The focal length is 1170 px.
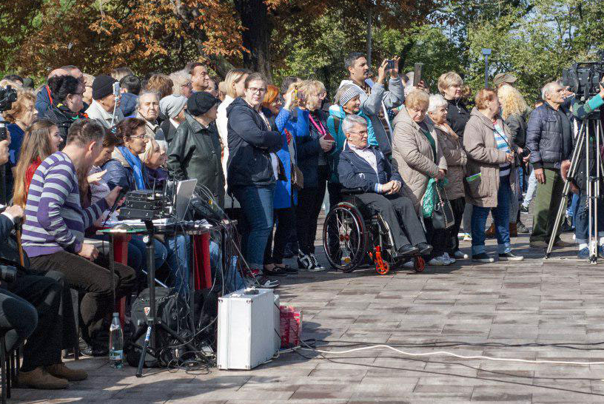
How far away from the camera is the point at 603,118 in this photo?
42.7ft

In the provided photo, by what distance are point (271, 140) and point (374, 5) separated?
17.4 meters

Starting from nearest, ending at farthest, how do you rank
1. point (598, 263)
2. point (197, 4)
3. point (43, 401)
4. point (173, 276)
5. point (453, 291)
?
point (43, 401) → point (173, 276) → point (453, 291) → point (598, 263) → point (197, 4)

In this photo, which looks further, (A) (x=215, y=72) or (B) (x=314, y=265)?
(A) (x=215, y=72)

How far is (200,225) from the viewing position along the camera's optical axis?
7777mm

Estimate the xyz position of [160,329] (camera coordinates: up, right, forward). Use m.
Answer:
(-0.82, -0.91, 7.54)

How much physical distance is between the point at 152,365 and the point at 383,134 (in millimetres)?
5280

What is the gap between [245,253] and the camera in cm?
1113

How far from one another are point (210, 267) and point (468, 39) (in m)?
43.7

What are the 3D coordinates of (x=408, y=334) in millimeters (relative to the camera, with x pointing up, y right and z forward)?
(-960, 773, 8402)

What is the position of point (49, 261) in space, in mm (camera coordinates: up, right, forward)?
(-380, -1610, 7531)

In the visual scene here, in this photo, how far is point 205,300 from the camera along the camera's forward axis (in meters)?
7.85

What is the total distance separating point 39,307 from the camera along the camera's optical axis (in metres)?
6.92

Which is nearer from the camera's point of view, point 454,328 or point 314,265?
point 454,328

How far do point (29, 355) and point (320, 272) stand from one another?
5417 millimetres

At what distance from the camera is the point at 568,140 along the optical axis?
1345 cm

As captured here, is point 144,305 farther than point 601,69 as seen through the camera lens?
No

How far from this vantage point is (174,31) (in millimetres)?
24282

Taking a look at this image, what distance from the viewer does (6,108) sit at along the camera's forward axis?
28.9 feet

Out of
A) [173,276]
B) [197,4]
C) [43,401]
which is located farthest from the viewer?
[197,4]

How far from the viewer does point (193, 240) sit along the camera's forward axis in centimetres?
819

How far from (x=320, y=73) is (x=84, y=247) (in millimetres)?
42369

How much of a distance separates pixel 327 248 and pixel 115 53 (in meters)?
13.4
